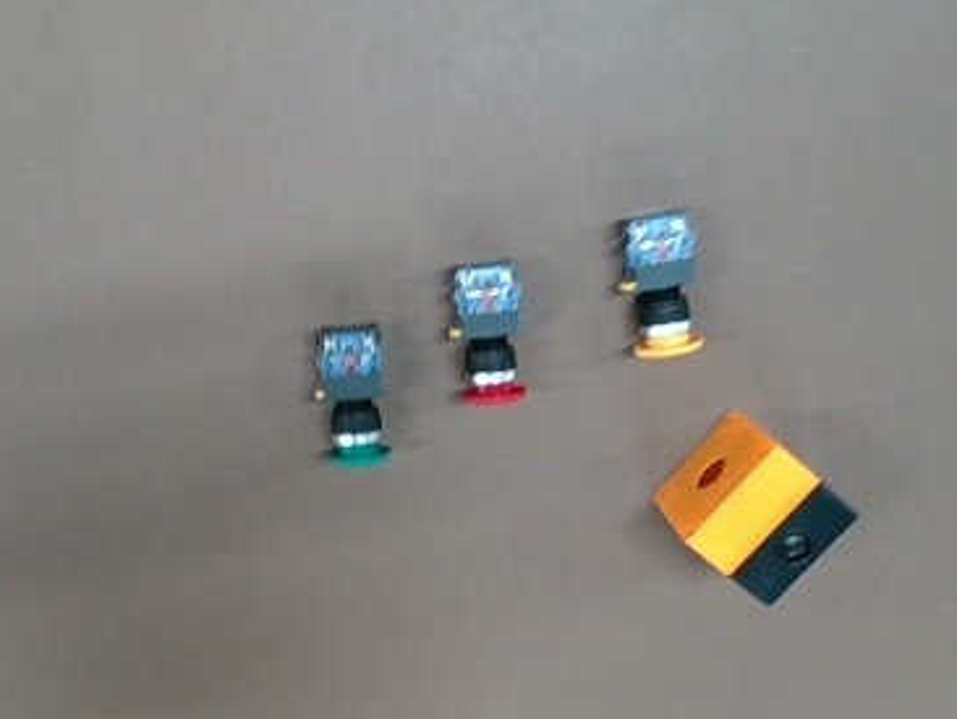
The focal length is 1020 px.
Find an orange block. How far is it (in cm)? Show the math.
Location: (738, 484)
Edges: (686, 539), (777, 445)
Apparent size = sqrt((777 - 686)^2 + (539 - 445)^2) = 131 px
Actual size: about 6.9 cm
Distance from the camera = focal length * actual size / apparent size = 1020 * 6.9 / 131 = 53.7 cm
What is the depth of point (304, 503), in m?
0.616
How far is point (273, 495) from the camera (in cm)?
61.4
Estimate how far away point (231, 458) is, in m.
0.607
